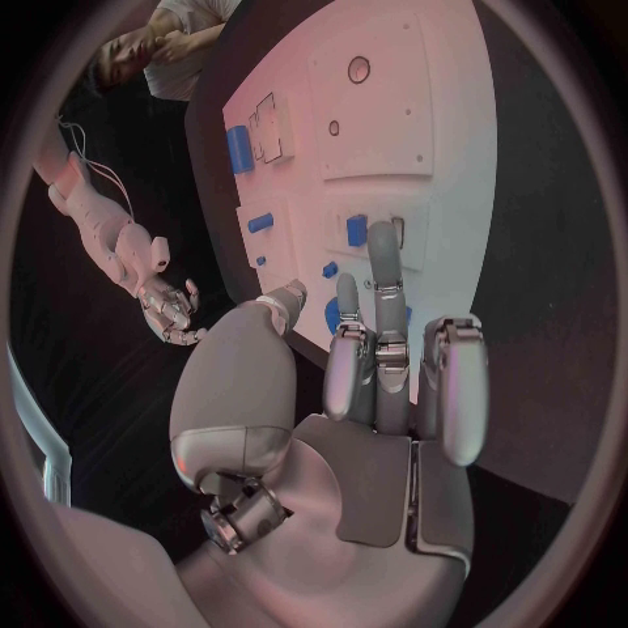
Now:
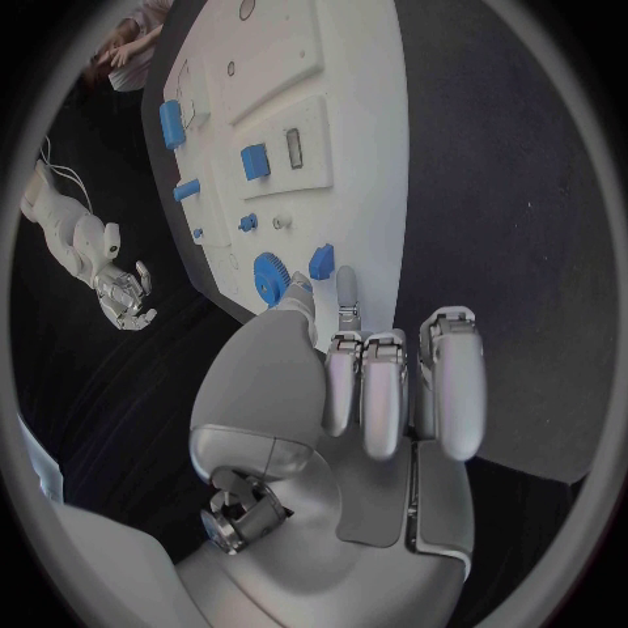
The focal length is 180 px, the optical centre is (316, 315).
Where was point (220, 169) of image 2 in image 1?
[301, 213]
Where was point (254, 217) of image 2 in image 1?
[335, 267]
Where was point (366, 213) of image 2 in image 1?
[444, 295]
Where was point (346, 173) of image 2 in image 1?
[434, 264]
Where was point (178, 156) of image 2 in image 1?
[240, 181]
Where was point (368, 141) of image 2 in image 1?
[456, 248]
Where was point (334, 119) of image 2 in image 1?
[434, 222]
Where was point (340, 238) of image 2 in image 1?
[419, 306]
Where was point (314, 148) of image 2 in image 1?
[415, 240]
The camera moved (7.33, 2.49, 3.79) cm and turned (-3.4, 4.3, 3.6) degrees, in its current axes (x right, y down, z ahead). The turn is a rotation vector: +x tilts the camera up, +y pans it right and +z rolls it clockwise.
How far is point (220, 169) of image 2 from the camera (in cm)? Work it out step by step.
In image 1: (301, 213)
Lens distortion: too large to triangulate
Depth ≈ 17.2 cm
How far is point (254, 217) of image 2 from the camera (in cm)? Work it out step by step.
In image 1: (335, 267)
Lens distortion: too large to triangulate
Depth ≈ 18.1 cm
